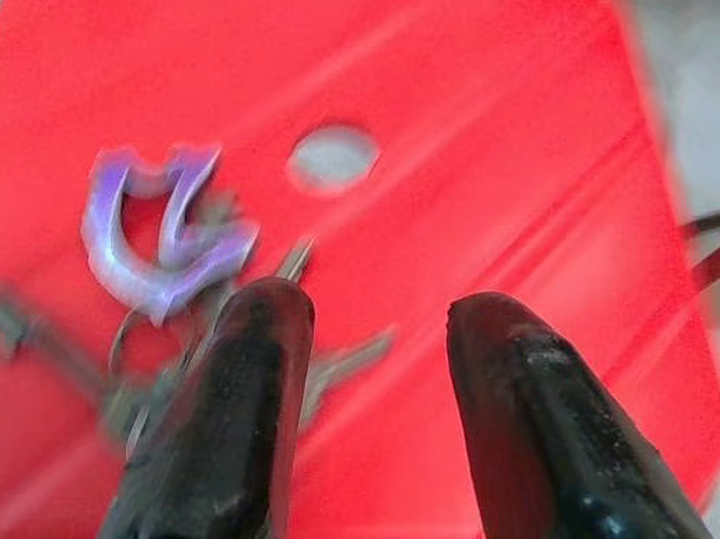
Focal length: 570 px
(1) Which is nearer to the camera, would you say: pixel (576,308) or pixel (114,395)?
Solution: Pixel (114,395), I think.
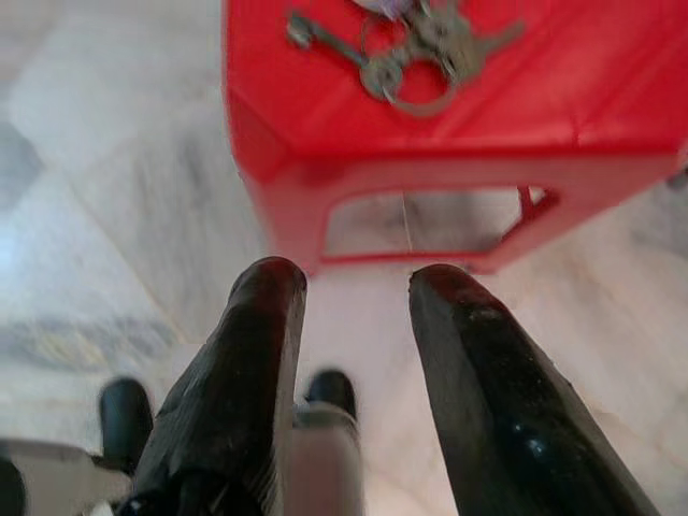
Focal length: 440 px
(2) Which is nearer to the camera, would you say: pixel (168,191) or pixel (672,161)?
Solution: Pixel (672,161), I think.
